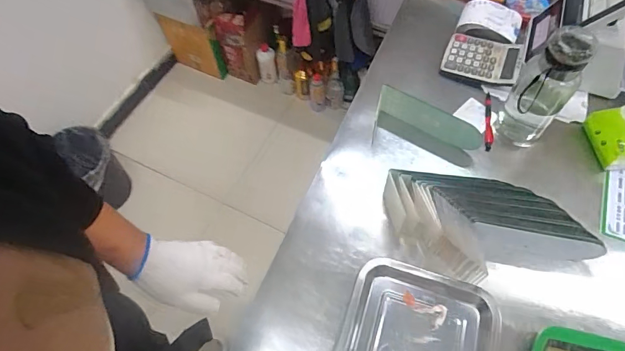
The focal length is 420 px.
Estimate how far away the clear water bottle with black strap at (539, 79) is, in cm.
70.1
